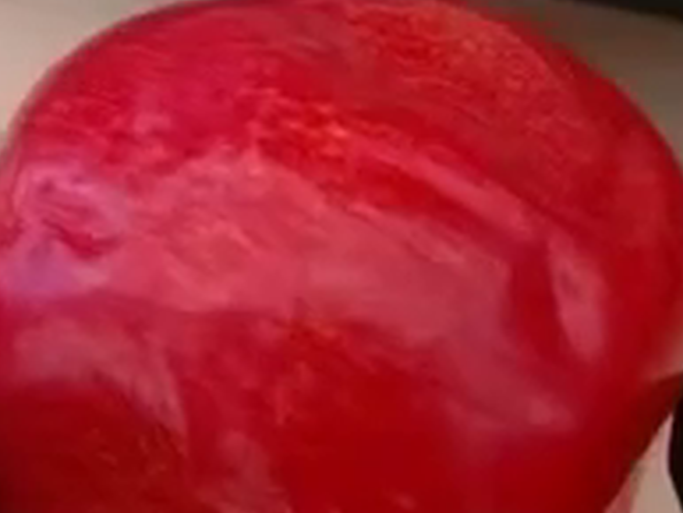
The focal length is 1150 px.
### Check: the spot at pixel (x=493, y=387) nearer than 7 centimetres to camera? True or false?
false

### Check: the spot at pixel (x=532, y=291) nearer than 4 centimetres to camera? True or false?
false

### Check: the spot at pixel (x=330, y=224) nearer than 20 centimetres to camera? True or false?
true

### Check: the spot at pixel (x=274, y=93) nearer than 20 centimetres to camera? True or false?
true

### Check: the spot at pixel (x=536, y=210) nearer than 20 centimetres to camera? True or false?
true

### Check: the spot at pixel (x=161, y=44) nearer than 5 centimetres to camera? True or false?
false

